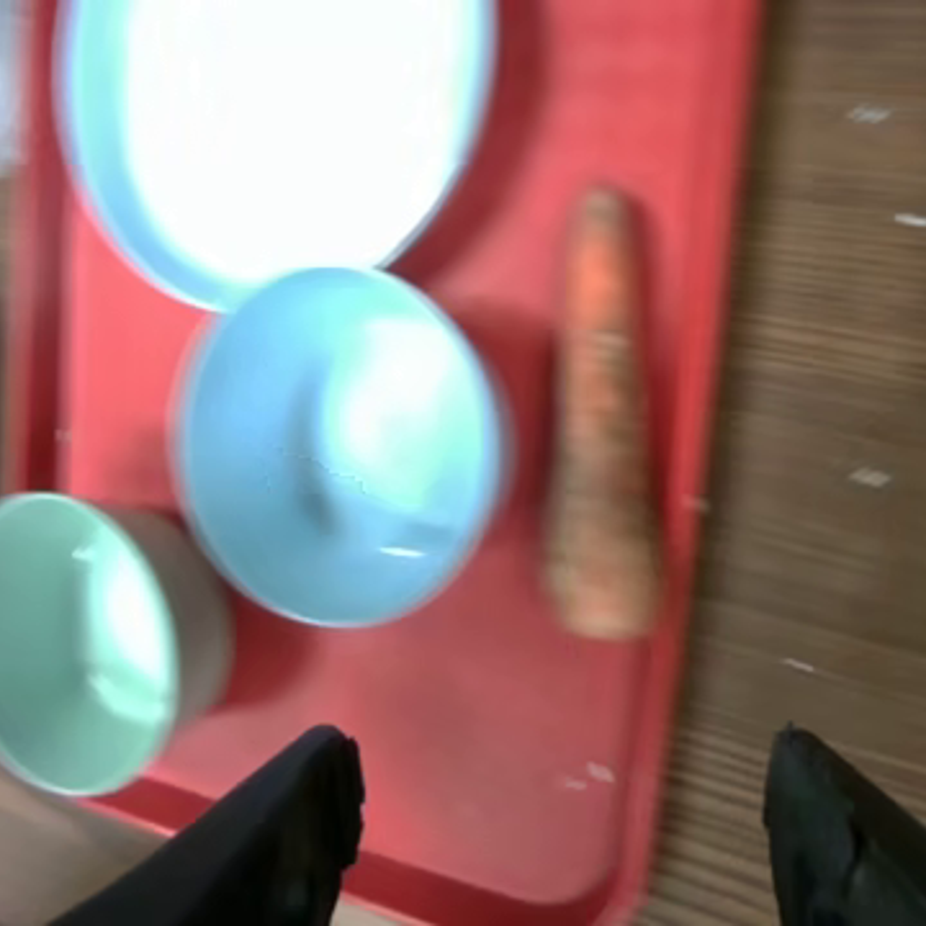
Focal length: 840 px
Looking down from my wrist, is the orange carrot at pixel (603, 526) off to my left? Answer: no
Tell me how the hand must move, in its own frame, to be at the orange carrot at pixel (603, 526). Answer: right by 0.5 inches, then down by 2.1 inches, then forward by 6.1 inches
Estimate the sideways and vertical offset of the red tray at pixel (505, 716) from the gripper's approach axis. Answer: left by 0.8 inches, then down by 5.6 inches
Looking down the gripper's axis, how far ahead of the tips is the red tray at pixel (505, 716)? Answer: 6.7 inches
